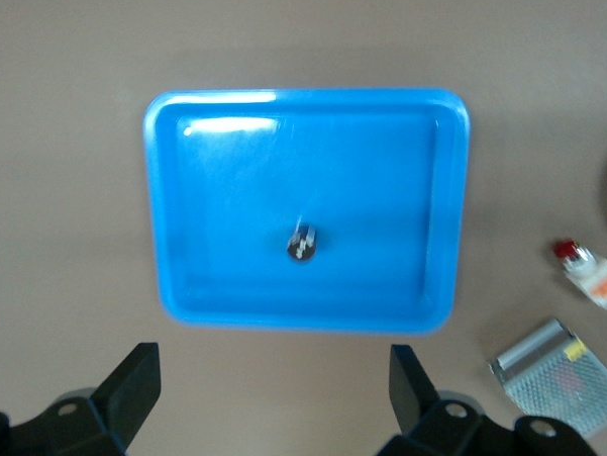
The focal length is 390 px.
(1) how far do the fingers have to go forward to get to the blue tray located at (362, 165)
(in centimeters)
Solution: 27 cm along the approach axis.
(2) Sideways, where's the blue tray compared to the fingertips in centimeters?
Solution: 8 cm right, more or less.
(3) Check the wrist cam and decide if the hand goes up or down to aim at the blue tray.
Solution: Head up to aim at the blue tray.
